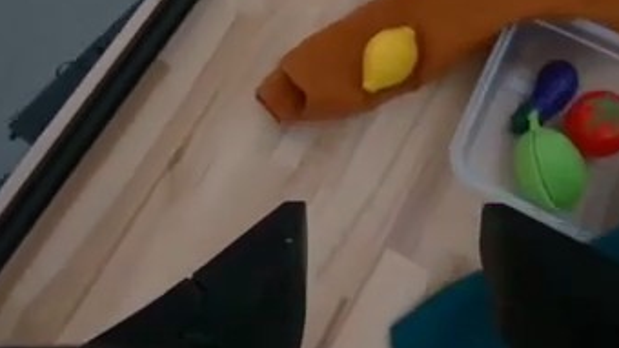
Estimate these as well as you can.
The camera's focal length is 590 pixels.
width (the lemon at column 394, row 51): 47 mm
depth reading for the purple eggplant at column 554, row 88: 493 mm
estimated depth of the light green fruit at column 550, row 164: 458 mm
